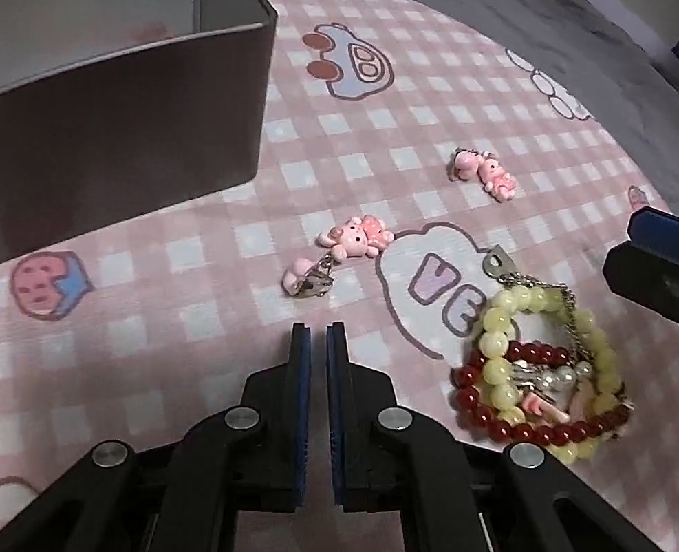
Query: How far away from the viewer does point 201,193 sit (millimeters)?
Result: around 144 millimeters
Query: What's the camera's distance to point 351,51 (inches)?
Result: around 8.0 inches
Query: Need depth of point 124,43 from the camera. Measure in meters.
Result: around 0.157 meters
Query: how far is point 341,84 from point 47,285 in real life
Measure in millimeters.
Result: around 155 millimeters
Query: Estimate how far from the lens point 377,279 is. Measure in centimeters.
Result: around 14.7 centimeters
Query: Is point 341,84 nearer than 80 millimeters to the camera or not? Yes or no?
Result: no
